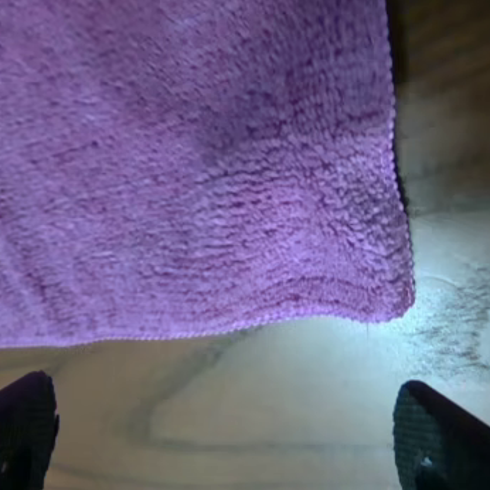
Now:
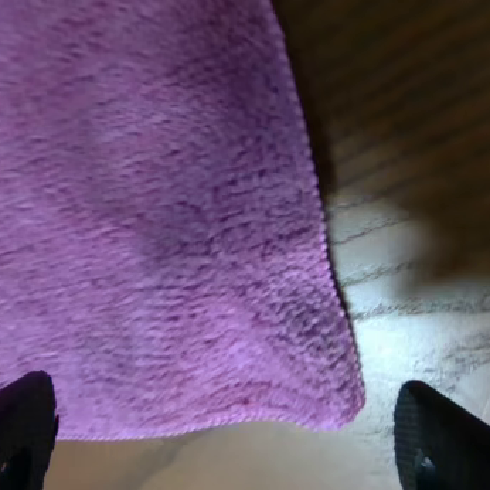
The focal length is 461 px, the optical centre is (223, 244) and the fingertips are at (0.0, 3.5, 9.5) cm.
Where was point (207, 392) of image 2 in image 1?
[260, 288]
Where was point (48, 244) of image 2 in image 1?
[112, 140]
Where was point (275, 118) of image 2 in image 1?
out of view
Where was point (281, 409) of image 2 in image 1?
[331, 305]
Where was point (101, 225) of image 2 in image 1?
[166, 119]
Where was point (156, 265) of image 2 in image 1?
[221, 155]
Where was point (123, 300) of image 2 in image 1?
[184, 195]
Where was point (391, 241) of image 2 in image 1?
[458, 134]
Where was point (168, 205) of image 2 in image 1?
[237, 95]
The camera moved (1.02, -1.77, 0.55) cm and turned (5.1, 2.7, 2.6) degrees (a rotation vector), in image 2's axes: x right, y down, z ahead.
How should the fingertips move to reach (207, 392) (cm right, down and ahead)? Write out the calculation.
In image 1: (260, 288)
Lens distortion: small
Without the rotation = (260, 288) rotated by (-5.1, -2.7, -2.6) degrees = (241, 328)
Shift in y = 328 - 392 = -64 px
Pixels from centre = 328 - 244 = 84 px
Depth = (focal length * move down - pixels from centre * move ahead) / shift = (461 * (-1.77) - 84 * 0.55) / (-64) = (-815.97 - 46.2) / (-64) = -862.17 / (-64) = 13.5 cm
Right of the camera = (x - centre x) * depth / focal length = (207 - 223) * 13.5 / 461 = -0.5 cm
Down from the camera = (y - centre y) * depth / focal length = (392 - 244) * 13.5 / 461 = 4.3 cm
From the fingertips = (right, down, depth) - fingertips = (-0.5, 4.3, 13.5) - (0.0, 3.5, 9.5) = (-0.5, 0.8, 4.0) cm
Between the fingers? no
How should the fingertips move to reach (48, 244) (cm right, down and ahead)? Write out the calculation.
In image 1: (112, 140)
Lens distortion: small
Without the rotation = (112, 140) rotated by (-5.1, -2.7, -2.6) degrees = (87, 187)
Shift in y = 187 - 244 = -57 px
Pixels from centre = 187 - 244 = -57 px
Depth = (focal length * move down - pixels from centre * move ahead) / shift = (461 * (-1.77) - (-57) * 0.55) / (-57) = (-815.97 - (-31.35)) / (-57) = -784.62 / (-57) = 13.8 cm
Right of the camera = (x - centre x) * depth / focal length = (48 - 223) * 13.8 / 461 = -5.2 cm
Down from the camera = (y - centre y) * depth / focal length = (244 - 244) * 13.8 / 461 = 0.0 cm
From the fingertips = (right, down, depth) - fingertips = (-5.2, 0.0, 13.8) - (0.0, 3.5, 9.5) = (-5.2, -3.5, 4.3) cm
Between the fingers? no
